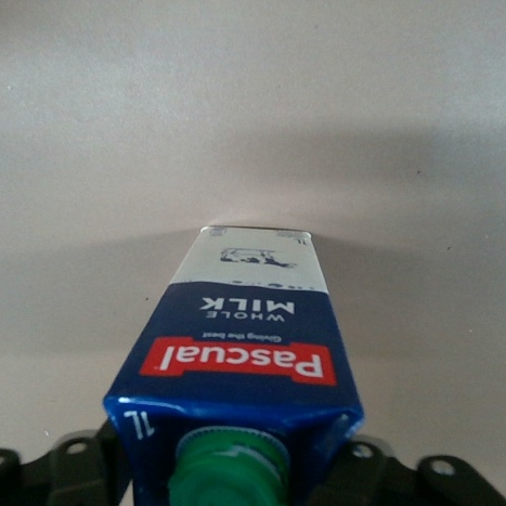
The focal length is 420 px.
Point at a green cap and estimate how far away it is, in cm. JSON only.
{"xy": [230, 476], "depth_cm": 10.7}
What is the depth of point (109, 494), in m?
0.12
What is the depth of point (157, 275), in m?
0.30
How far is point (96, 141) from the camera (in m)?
0.27
